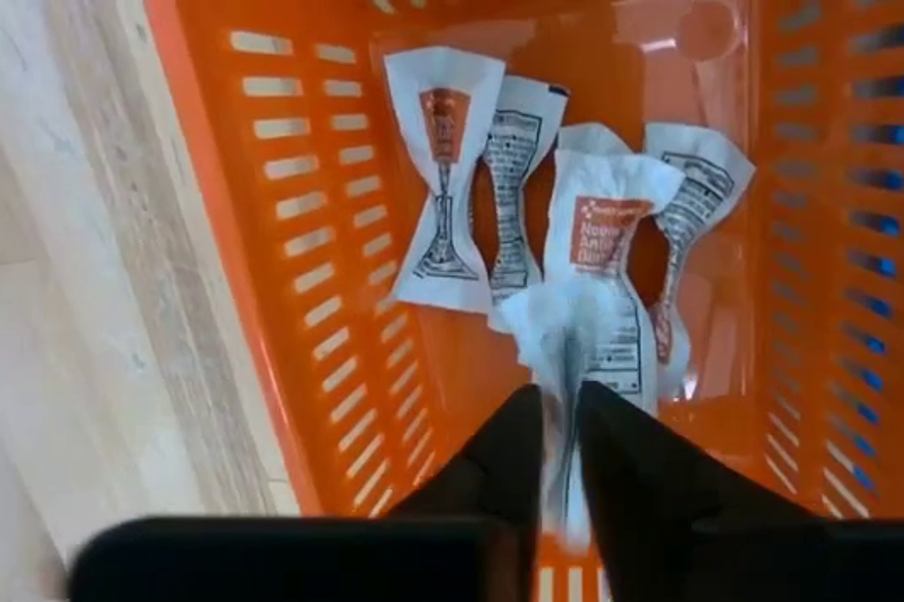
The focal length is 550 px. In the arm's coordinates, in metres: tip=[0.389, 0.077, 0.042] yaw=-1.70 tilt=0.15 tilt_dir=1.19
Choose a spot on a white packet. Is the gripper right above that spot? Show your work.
White packet: at (590, 288)
Going straight down, the gripper lands at: (560, 373)
Offset right in the picture ≈ 0.006 m
Offset up in the picture ≈ 0.018 m
Picture right, in the arm's axes = (cos(yaw), sin(yaw)) = (cos(-1.70), sin(-1.70)) = (-0.129, -0.992)
Picture up, in the arm's axes = (-sin(yaw), cos(yaw)) = (0.992, -0.129)
Move = offset right × picture right + offset up × picture up = 0.006 × (-0.129, -0.992) + 0.018 × (0.992, -0.129) = (0.017, -0.008) m
New position = tip + move = (0.389, 0.077) + (0.017, -0.008) = (0.406, 0.069) m
Length of the move = √(0.017² + (-0.008)²) = 0.019 m
Lined up (within 0.02 m)? 0.019 < 0.02, so yes
